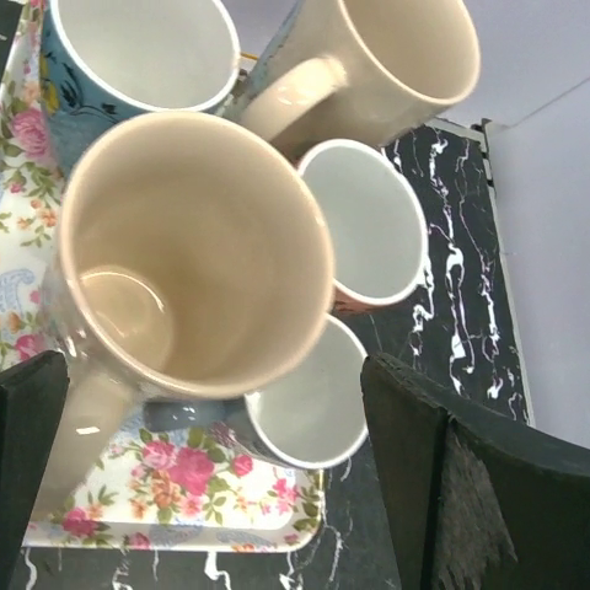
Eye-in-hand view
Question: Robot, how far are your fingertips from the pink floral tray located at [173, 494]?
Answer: ~6.2 in

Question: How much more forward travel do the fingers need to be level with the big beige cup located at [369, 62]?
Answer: ~5.5 in

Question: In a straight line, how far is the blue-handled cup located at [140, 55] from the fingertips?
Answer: ~6.6 in

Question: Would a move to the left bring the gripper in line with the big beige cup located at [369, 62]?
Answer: No

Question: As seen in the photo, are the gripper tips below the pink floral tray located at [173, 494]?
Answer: No

